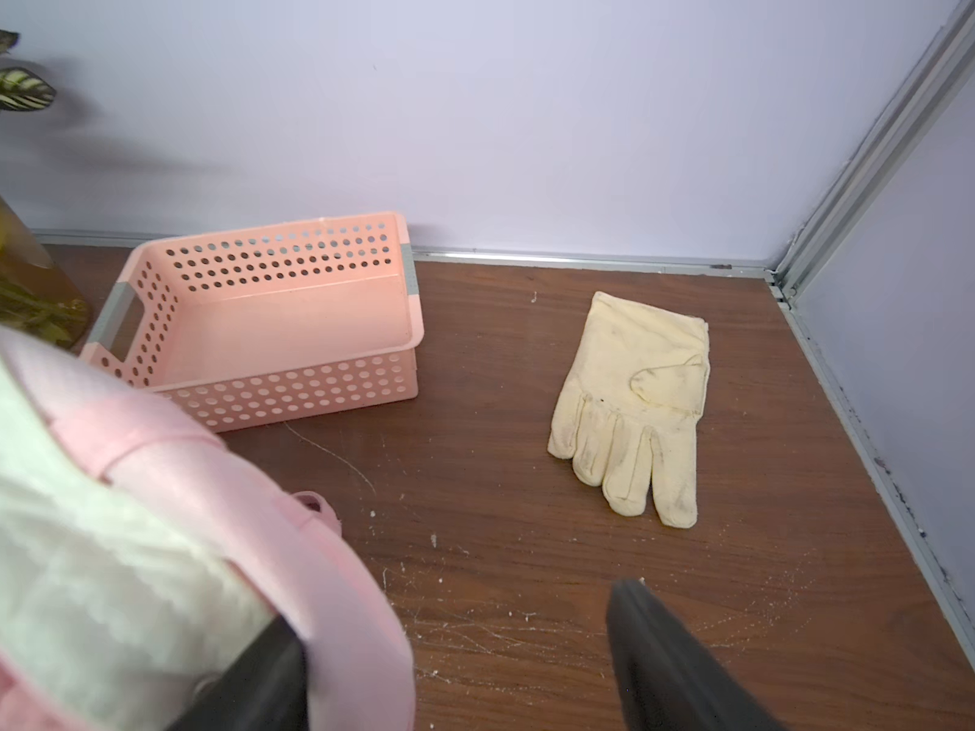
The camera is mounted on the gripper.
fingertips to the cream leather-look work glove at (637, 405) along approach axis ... 12in
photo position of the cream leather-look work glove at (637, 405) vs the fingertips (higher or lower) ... higher
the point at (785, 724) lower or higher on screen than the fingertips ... lower
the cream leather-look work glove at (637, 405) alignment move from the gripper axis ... right 7in; down 5in
